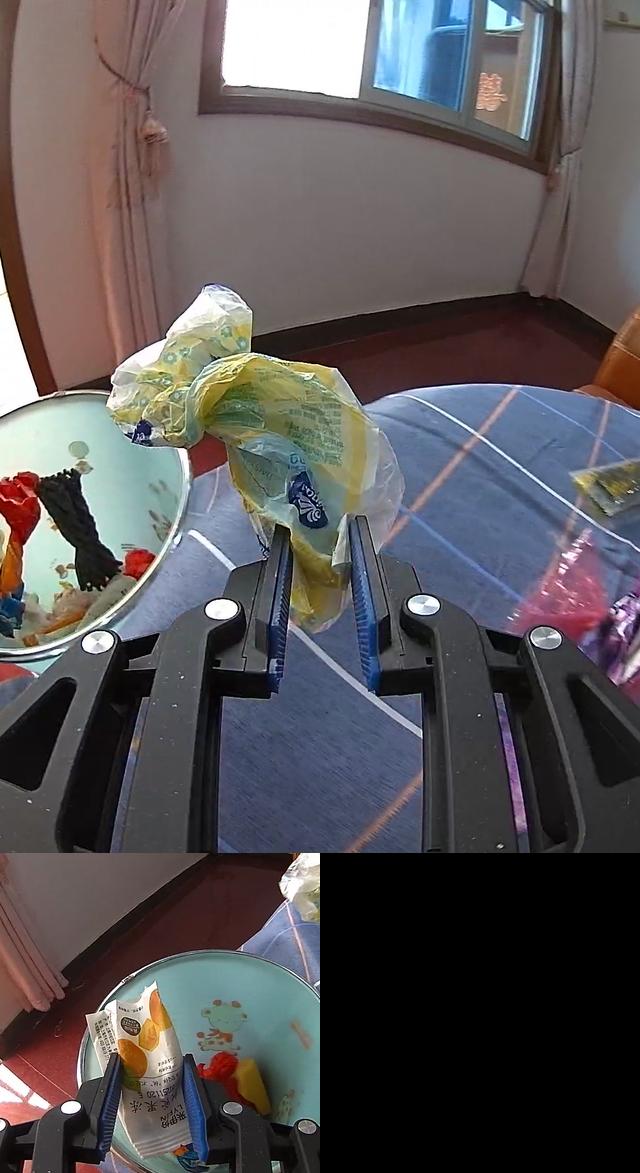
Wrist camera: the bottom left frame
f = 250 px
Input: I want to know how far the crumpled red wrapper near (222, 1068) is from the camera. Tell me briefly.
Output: Roughly 34.4 centimeters from the viewpoint.
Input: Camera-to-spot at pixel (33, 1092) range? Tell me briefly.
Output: Approximately 87.8 centimeters.
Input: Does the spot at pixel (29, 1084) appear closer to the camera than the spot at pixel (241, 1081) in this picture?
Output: No.
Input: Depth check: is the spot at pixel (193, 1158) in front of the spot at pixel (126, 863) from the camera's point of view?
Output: Yes.
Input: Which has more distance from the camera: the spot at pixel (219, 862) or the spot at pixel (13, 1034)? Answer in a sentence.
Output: The farther one is the spot at pixel (219, 862).
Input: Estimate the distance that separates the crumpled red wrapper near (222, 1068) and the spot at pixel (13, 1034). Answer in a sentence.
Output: They're about 98.5 centimeters apart.
